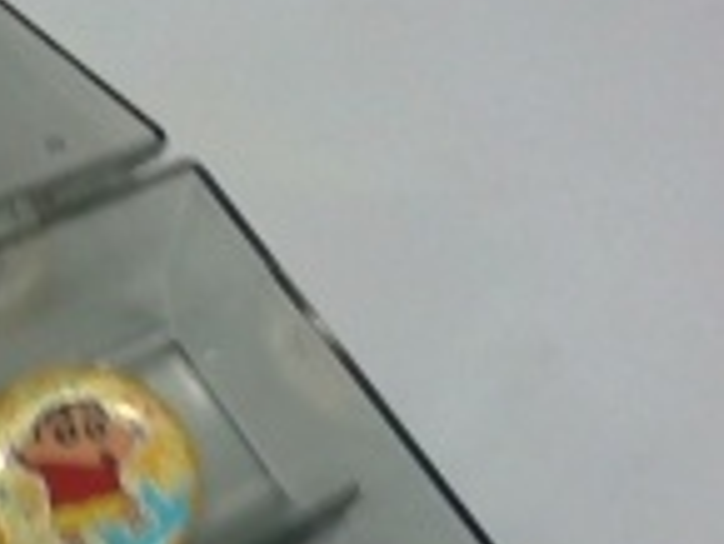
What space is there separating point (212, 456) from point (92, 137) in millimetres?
84

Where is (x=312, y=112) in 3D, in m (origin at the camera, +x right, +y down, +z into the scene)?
(-0.013, -0.039, 0.270)

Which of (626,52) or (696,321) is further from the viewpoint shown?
(626,52)

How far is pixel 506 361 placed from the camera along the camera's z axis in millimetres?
247

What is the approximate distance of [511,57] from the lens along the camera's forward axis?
11.89 inches

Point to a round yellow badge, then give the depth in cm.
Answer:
[82, 481], 19.0 cm

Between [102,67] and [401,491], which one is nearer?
[401,491]

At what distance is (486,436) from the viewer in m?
0.23

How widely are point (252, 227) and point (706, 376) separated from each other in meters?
0.11

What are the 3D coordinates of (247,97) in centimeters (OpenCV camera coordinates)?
(-2.9, -4.2, 26.7)

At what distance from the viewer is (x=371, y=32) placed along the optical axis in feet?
0.96

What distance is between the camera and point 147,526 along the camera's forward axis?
0.19 metres

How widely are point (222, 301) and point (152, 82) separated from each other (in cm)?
6.4

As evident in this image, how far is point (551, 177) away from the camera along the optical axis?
282mm

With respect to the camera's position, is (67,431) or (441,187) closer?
(67,431)

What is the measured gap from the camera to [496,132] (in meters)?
0.28

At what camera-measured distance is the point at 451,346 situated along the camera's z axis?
244mm
